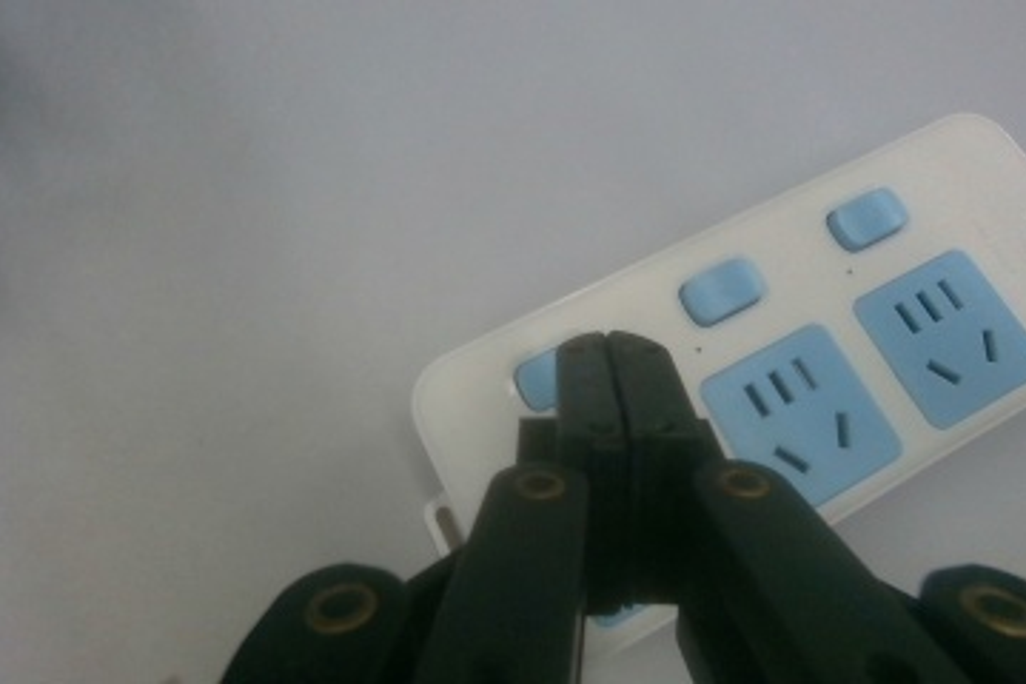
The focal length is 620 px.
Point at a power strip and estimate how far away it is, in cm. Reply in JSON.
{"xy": [890, 306], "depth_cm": 14.5}
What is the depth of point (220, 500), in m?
0.153
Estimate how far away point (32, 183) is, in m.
0.174
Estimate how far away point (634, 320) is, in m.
0.141
